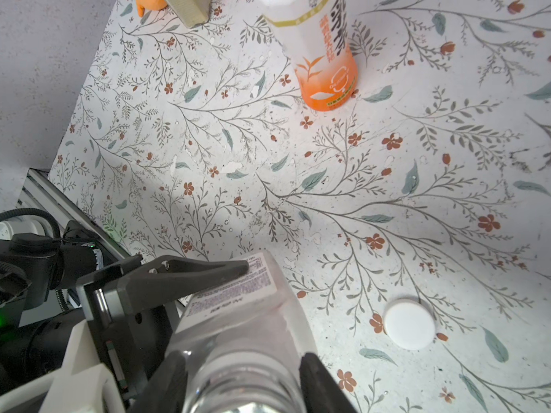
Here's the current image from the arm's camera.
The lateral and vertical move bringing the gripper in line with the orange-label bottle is 43 mm to the right and 125 mm up.
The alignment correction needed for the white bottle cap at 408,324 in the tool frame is 147 mm to the right and 88 mm down.
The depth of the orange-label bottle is 175 mm.
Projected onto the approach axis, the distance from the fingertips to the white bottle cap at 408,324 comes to 104 mm.
